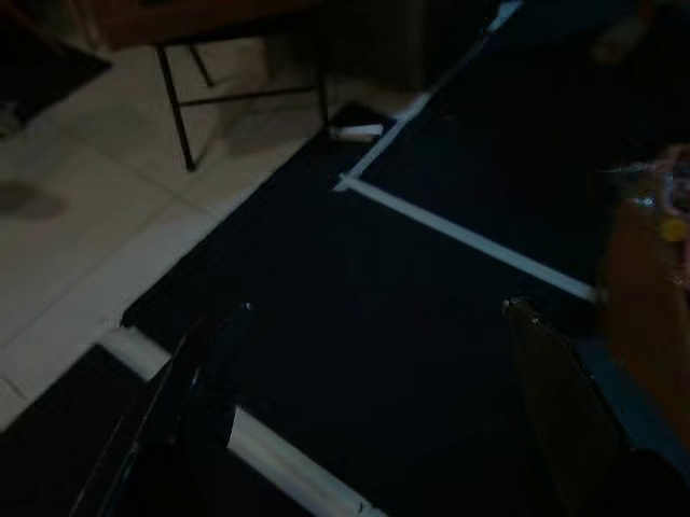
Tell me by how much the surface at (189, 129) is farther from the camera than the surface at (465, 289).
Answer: 16.4 in
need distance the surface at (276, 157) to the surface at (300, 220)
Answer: 9.6 in
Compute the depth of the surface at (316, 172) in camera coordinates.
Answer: 43.9 in
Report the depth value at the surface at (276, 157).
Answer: 46.2 in
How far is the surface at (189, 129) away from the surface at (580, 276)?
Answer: 43.4 in
